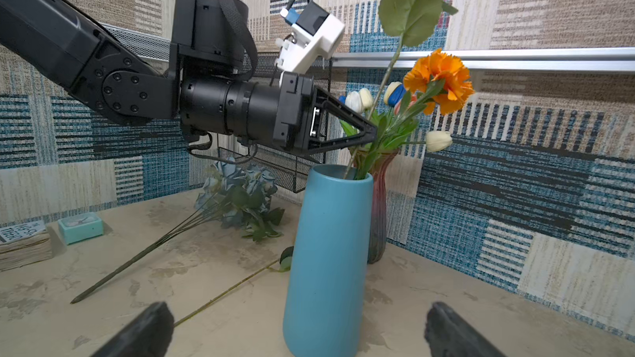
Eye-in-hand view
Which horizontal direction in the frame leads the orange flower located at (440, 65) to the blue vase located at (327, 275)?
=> left
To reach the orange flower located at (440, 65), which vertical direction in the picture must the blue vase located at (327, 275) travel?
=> up
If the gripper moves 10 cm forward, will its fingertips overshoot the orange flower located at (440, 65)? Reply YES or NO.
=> NO
